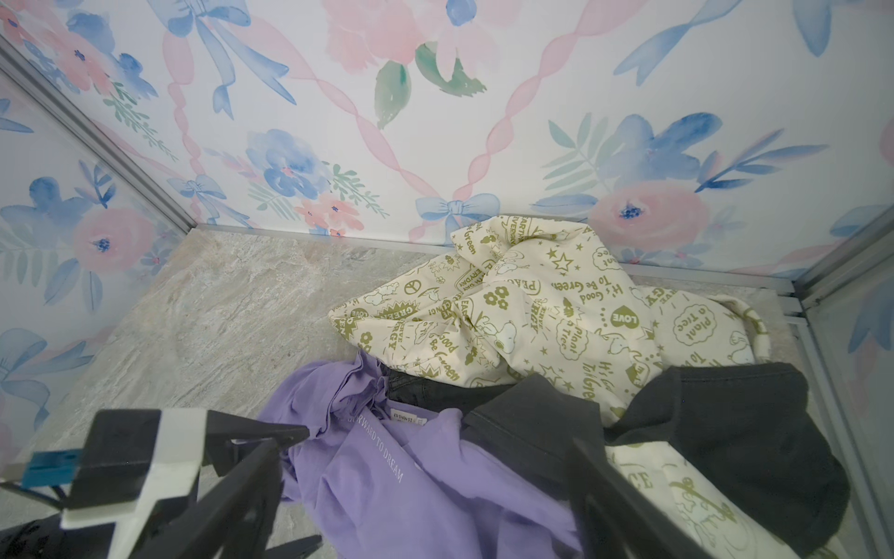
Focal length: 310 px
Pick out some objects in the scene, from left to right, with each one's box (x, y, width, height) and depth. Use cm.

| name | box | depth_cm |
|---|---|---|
| purple sweatshirt | [258, 352, 323, 207] | 34.0 |
| cream printed fabric garment | [329, 216, 407, 209] | 37.8 |
| dark gray garment | [381, 365, 133, 50] | 40.2 |
| dark gray garment | [460, 374, 144, 126] | 28.0 |
| dark gray garment | [605, 363, 244, 194] | 30.8 |
| cream printed fabric garment | [606, 442, 241, 117] | 25.9 |
| cream printed fabric garment | [638, 286, 133, 81] | 35.9 |

